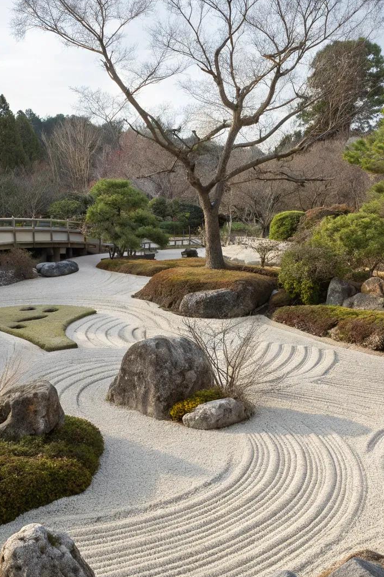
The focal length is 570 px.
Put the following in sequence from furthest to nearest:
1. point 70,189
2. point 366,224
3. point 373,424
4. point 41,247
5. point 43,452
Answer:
point 70,189 → point 41,247 → point 366,224 → point 373,424 → point 43,452

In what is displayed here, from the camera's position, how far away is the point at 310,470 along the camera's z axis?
20.0 feet

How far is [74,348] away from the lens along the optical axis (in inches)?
422

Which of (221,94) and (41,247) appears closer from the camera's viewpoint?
(221,94)

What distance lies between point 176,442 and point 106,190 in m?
17.2

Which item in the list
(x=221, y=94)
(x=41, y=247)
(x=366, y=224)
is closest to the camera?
(x=366, y=224)

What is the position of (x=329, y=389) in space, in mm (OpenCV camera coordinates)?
(2068, 1527, 8623)

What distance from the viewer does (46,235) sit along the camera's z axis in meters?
22.0

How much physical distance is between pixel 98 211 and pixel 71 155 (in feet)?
57.8

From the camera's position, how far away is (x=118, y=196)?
22111 mm

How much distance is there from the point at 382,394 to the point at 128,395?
3.73 m

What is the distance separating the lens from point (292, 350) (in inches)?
423

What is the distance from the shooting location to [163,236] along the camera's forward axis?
2387 cm

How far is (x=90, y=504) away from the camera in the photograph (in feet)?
17.2

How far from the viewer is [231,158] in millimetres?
34337

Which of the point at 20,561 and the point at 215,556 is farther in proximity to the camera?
the point at 215,556

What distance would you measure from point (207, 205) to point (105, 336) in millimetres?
6985

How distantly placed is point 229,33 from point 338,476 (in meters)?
13.1

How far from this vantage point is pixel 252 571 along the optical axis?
4.28 m

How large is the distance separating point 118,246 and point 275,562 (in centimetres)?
1867

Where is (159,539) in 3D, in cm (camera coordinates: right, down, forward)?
(-28, 214, 471)

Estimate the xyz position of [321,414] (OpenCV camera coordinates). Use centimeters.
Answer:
(173, 169, 763)

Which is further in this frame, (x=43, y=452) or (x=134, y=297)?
(x=134, y=297)
